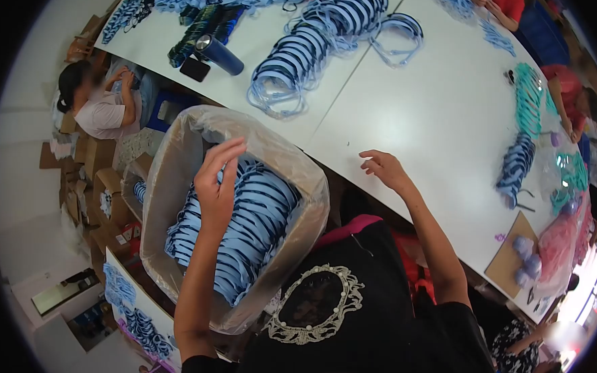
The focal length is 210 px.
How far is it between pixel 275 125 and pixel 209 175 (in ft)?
1.38

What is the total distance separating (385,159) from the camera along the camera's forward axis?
469 millimetres

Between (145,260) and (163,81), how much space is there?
1.30 m

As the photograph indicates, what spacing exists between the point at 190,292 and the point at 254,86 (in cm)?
63.5

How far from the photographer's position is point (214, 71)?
2.240ft

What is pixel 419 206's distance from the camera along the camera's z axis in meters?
0.40

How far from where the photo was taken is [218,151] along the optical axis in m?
0.30

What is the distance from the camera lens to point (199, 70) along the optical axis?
684 millimetres

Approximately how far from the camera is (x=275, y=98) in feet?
2.13

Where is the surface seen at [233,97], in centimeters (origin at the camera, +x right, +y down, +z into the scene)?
(-23.7, -32.2, 68.0)

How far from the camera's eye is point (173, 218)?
62.1 centimetres

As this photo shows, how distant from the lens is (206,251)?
1.052ft

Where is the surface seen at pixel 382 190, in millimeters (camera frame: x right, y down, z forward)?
(266, 12, 621)

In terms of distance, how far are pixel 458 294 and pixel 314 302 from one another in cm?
26.6

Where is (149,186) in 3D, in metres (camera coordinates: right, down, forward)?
(-0.417, -0.002, 0.471)

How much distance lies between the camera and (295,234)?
0.41m

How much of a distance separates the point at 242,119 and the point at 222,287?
1.681ft

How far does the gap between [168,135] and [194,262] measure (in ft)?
1.01
